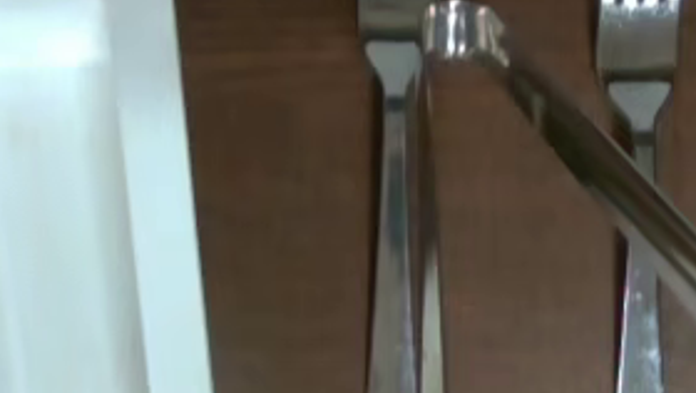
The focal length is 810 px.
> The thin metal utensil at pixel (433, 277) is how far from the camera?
26 cm
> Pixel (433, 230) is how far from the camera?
26 cm
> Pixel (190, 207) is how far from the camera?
22 cm
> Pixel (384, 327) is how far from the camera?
26 cm
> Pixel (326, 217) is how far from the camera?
27 cm
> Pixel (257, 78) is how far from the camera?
27 cm
